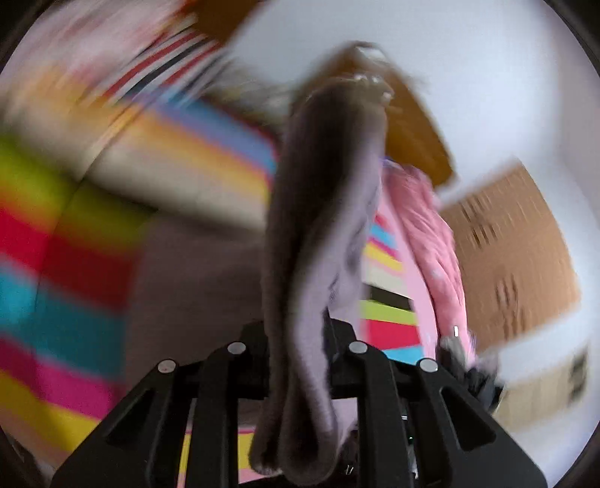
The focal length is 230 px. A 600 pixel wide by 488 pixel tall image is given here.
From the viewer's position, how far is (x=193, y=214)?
270 mm

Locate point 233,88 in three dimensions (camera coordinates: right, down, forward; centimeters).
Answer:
(-31.3, -76.4, 90.8)

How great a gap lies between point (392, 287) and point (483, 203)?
2.86 m

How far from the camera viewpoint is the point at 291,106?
1313 mm

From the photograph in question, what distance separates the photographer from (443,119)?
59.39 inches

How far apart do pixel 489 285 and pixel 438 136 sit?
1.87 m

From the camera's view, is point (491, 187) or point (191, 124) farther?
point (491, 187)

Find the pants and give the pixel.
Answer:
[323, 210]

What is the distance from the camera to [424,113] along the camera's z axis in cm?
140.8

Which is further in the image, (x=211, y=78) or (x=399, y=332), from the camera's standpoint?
(x=211, y=78)

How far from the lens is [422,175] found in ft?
4.48

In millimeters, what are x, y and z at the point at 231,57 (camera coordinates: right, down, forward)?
(-406, -1150, 1025)

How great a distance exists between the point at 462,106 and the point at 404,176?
1.04 metres

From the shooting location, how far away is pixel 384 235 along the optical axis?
712 millimetres

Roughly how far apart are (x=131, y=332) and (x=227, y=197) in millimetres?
226

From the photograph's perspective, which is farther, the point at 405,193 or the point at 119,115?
the point at 405,193

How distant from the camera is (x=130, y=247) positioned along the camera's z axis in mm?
195

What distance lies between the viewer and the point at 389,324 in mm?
495
